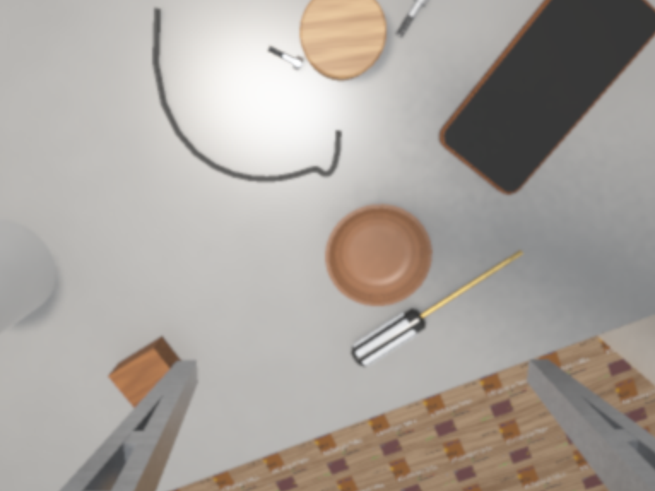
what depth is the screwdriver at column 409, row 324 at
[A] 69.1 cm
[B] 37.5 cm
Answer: [B]
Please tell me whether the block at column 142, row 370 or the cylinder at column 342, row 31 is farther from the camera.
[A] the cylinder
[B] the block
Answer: [B]
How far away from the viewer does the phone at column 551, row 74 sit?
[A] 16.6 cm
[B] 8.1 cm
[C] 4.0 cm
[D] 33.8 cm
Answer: [D]
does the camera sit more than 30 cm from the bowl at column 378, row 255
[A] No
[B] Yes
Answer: [B]
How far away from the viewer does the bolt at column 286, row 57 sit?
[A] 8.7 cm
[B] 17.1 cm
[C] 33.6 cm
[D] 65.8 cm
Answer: [C]
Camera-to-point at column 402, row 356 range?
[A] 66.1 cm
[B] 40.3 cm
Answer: [B]
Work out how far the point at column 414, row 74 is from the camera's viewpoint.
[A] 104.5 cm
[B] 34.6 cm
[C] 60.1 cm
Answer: [B]
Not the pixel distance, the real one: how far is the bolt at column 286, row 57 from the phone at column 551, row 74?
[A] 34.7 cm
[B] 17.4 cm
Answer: [B]
